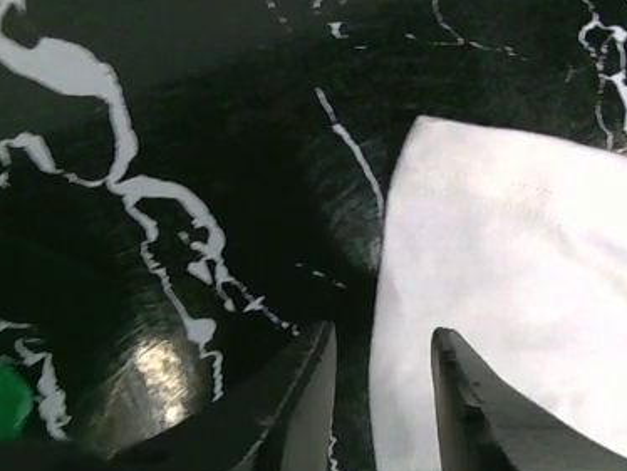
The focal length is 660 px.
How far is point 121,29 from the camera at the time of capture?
161 mm

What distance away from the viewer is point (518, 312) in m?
0.18

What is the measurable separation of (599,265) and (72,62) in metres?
0.14

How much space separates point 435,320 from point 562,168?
0.176ft

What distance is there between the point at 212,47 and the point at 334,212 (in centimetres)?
5.0

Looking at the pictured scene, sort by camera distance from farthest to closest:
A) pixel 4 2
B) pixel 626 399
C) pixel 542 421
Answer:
pixel 626 399 > pixel 4 2 > pixel 542 421

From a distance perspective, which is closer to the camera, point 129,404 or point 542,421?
point 542,421

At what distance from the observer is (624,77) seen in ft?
0.56

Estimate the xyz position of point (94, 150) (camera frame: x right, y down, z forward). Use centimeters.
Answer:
(-5.2, -2.0, 16.3)

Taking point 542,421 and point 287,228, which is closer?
point 542,421

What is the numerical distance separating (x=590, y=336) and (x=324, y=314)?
0.08m

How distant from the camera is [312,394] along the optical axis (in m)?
0.10

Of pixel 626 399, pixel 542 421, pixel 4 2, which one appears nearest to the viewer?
pixel 542 421

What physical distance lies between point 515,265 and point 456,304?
19mm

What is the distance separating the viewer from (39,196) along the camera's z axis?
164 millimetres

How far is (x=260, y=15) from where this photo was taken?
163 millimetres

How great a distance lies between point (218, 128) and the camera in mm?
165

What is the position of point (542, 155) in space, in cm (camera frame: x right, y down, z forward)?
(6.1, -2.1, 16.8)

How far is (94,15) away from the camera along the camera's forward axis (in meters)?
0.16

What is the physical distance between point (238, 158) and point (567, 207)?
0.09 m

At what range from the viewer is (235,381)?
0.17 metres

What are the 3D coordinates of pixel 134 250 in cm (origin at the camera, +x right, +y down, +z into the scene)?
(-4.3, 0.4, 16.7)
